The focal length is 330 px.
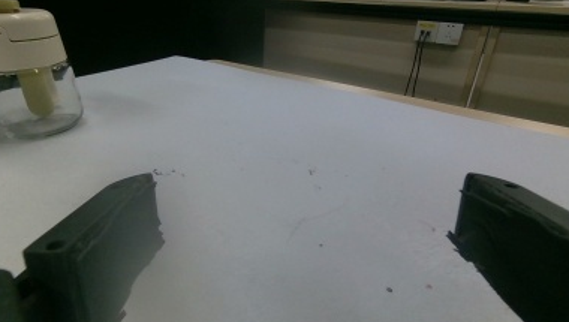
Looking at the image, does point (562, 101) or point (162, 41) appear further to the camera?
point (562, 101)

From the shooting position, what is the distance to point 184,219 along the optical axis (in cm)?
21.9

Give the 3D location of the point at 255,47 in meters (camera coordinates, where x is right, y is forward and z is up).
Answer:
(-0.129, 1.432, 0.500)

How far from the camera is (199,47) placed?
114.3 cm

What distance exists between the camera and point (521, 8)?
115.1cm

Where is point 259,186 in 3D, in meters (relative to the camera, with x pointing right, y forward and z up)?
(-0.020, 0.256, -0.020)

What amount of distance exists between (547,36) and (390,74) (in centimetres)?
55.1

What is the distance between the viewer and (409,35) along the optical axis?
4.505 ft

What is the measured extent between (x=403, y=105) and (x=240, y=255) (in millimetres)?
320

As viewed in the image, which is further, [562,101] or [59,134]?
[562,101]

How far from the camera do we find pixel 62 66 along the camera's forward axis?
320 mm

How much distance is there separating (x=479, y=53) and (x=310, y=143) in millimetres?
1275

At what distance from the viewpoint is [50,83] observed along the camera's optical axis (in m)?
0.310

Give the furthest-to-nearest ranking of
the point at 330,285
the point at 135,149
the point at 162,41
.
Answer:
1. the point at 162,41
2. the point at 135,149
3. the point at 330,285

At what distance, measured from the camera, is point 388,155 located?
305mm

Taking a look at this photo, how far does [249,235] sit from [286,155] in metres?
0.112

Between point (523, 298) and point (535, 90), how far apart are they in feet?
4.956

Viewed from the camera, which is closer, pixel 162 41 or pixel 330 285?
pixel 330 285

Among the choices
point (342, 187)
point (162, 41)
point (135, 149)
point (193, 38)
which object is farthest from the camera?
point (193, 38)

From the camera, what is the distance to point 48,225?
0.211 meters

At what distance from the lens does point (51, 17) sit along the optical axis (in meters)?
0.302

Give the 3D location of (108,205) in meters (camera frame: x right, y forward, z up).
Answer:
(-0.037, 0.068, -0.010)

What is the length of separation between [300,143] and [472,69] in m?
1.288
